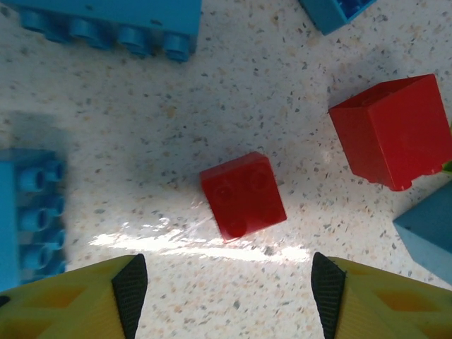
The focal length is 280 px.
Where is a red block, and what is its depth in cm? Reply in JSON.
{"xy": [393, 130], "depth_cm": 11.1}
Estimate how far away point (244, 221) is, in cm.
12.1
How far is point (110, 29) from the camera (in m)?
0.098
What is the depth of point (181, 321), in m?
0.150
